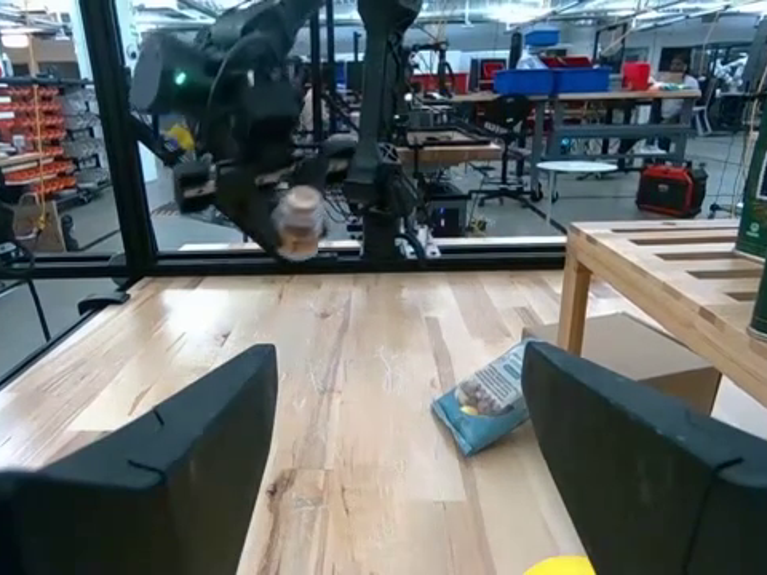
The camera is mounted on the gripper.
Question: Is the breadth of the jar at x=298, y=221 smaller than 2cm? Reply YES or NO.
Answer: NO

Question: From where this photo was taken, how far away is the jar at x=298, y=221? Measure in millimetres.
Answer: I'd estimate 462mm.

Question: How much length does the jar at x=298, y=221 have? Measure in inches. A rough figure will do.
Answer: It's 3in long.

